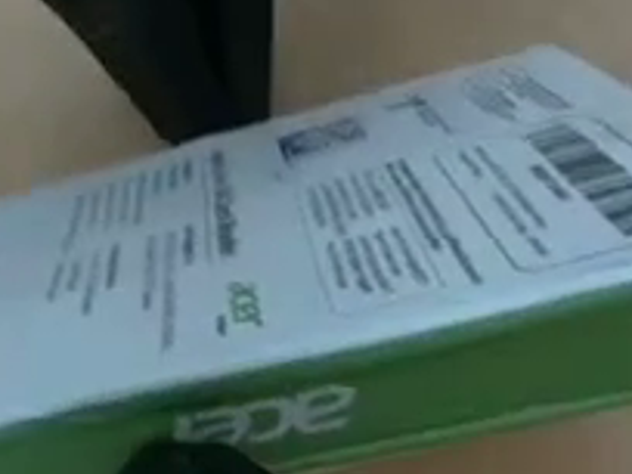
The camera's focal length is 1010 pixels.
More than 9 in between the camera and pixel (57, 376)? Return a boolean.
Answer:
false
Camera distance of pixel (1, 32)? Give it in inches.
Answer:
I'd estimate 8 in.
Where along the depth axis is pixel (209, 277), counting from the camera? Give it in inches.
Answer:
I'd say 5 in.
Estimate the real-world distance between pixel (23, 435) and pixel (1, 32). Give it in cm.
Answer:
Roughly 14 cm in a straight line.
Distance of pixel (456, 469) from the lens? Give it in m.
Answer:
Depth: 0.16 m.
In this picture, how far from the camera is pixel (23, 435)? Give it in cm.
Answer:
Depth: 10 cm.
